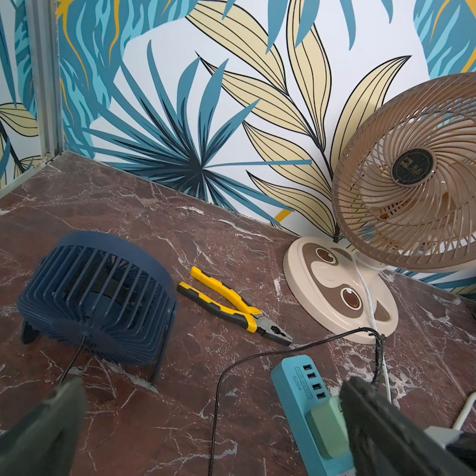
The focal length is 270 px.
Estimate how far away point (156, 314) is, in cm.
24.1
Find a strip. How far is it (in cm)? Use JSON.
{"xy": [298, 392], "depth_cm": 31.0}
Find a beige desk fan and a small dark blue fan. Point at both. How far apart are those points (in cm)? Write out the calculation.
Beige desk fan: pixel (442, 173), depth ≈ 32.5 cm
Small dark blue fan: pixel (99, 296), depth ≈ 20.3 cm
Difference in the image plane ≈ 38.4 cm
Depth difference = 32.5 − 20.3 = 12.2 cm
Straight-line distance = √(difference in the image plane² + depth difference²) = √(38.4² + 12.2²) = 40.3 cm
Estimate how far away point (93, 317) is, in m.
0.211
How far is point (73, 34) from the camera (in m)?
0.465
